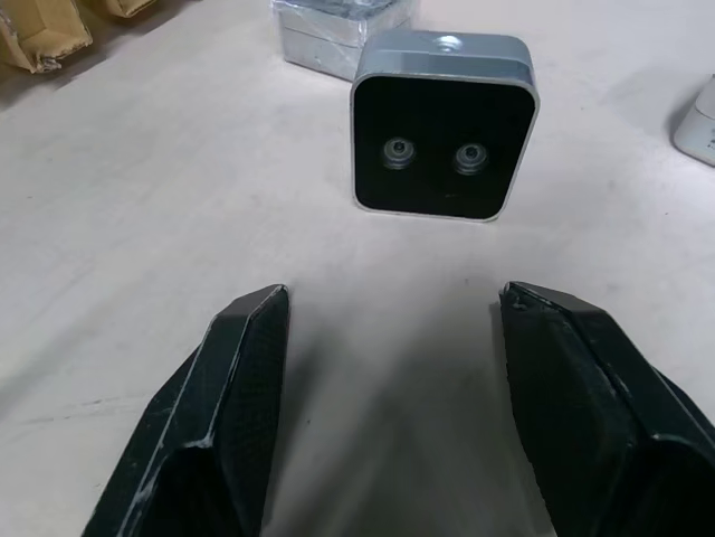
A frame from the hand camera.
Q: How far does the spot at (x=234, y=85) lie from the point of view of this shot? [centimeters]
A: around 16.7 centimetres
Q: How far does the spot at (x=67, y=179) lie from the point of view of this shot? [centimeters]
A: around 13.5 centimetres
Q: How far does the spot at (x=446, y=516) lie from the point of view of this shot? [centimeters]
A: around 8.0 centimetres
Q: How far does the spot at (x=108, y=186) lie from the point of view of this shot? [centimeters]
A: around 13.3 centimetres
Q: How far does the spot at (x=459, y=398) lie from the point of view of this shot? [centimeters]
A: around 9.3 centimetres
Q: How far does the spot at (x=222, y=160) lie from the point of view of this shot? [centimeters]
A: around 14.0 centimetres
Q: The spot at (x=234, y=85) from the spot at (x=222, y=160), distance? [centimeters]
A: around 4.4 centimetres
